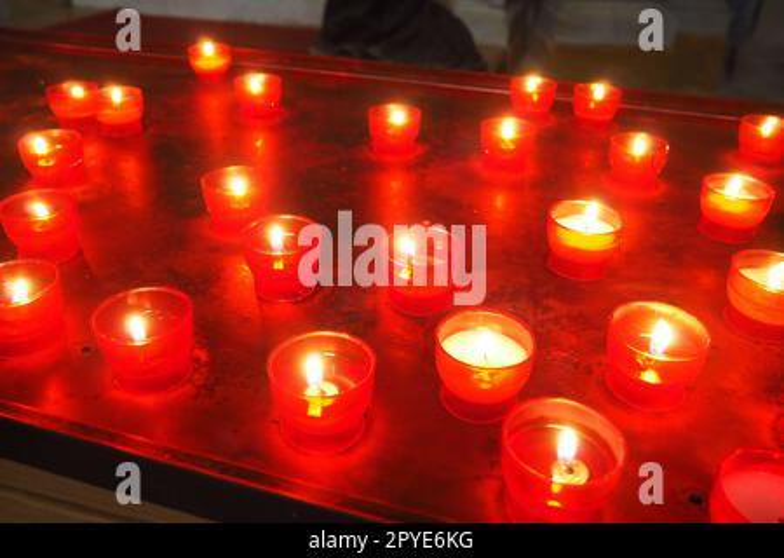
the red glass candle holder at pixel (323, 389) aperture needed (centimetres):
6
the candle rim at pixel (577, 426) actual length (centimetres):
6
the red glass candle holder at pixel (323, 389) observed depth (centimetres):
56
